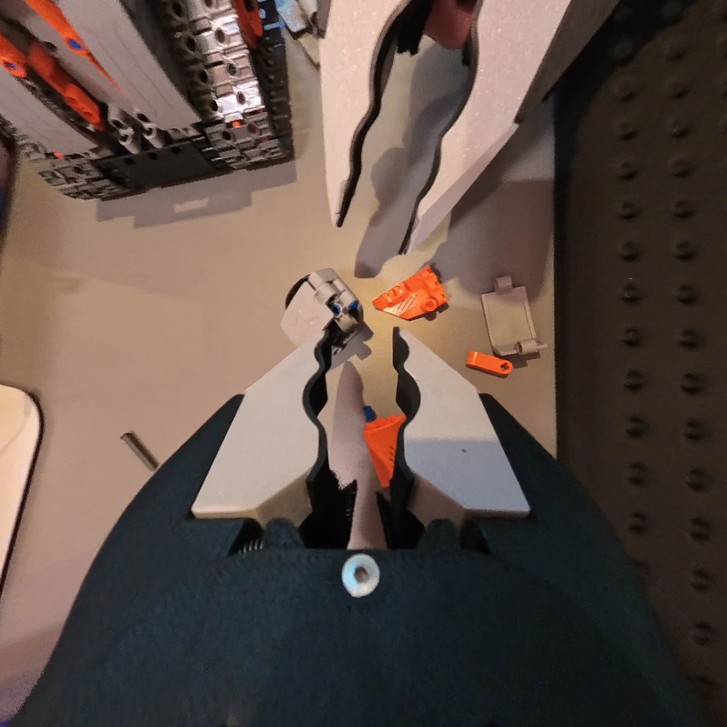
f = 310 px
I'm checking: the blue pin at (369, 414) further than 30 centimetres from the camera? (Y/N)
N.
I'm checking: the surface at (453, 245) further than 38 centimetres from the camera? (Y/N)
N.
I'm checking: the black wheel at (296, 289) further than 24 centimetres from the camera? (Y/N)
N.
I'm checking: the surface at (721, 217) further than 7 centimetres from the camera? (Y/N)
Y.
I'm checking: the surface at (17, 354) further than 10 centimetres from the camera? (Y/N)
Y.
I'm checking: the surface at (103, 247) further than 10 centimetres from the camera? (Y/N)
Y.
